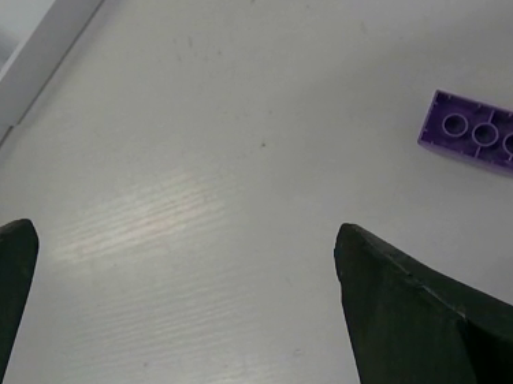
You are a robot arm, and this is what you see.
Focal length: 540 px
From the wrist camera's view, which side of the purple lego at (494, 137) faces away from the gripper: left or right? right
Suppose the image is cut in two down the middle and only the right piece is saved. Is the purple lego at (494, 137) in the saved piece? yes
